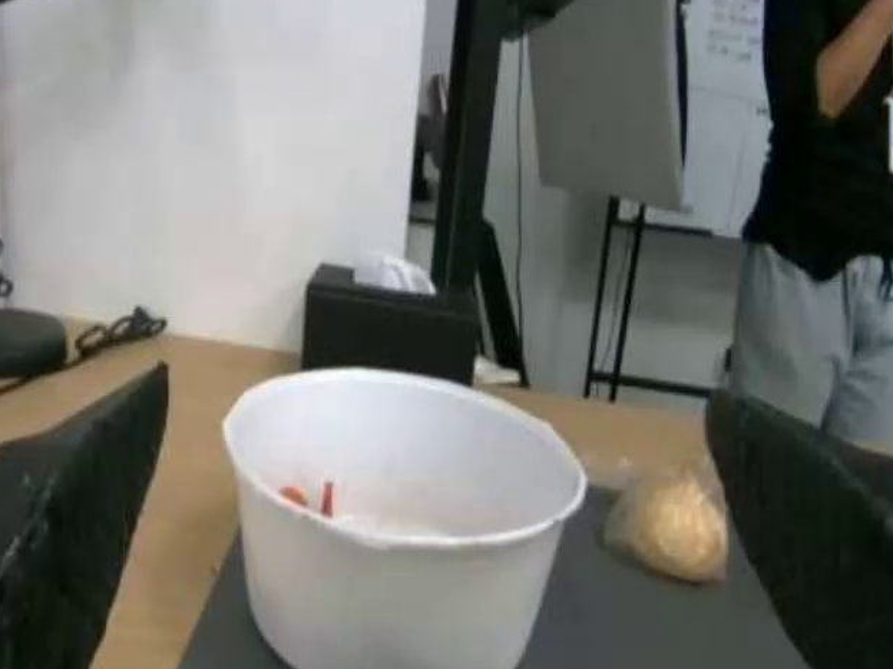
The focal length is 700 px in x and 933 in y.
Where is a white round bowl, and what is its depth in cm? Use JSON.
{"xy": [403, 602], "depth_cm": 37.0}
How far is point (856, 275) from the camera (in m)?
1.50
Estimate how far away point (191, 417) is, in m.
0.72
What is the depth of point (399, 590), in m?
0.37
